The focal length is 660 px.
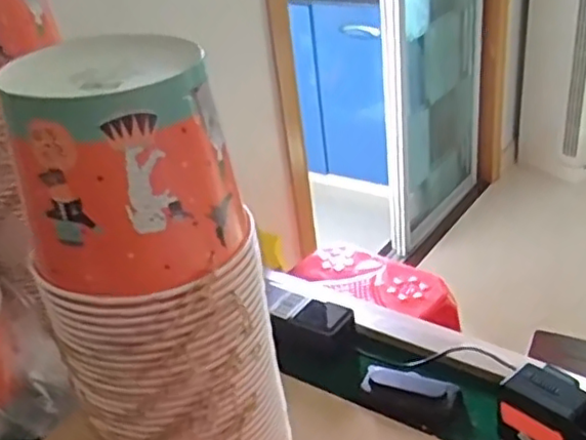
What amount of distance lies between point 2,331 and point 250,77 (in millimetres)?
829

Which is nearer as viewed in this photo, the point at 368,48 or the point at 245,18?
the point at 245,18

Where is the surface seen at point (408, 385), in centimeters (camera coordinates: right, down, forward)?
(11.9, 17.0, 66.7)

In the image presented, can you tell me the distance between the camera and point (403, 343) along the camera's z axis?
2.465 feet

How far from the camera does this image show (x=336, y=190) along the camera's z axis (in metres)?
2.672

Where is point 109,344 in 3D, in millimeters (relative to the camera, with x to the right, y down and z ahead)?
(-128, 88, 475)

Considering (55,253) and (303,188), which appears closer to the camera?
(55,253)

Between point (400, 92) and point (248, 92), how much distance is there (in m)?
0.846

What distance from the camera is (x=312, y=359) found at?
724mm

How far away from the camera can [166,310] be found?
45.7 centimetres

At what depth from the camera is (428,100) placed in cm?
229.7

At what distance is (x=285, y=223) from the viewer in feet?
5.116

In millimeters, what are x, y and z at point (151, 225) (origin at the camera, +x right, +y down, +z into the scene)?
(-89, 4, 433)

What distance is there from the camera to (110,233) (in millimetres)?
429

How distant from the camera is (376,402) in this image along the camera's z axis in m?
0.670

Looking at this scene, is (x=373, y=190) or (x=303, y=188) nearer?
(x=303, y=188)

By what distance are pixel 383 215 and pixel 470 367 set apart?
186.2 centimetres

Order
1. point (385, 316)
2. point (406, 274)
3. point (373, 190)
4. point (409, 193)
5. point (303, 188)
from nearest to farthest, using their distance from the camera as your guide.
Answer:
point (385, 316) → point (406, 274) → point (303, 188) → point (409, 193) → point (373, 190)

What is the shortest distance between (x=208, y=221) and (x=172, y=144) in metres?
0.059

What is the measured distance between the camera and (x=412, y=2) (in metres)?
1.986

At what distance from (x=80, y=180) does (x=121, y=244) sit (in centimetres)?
4.6

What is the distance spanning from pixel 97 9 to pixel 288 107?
41.7 cm

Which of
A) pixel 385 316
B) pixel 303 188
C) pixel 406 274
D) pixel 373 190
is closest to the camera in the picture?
pixel 385 316
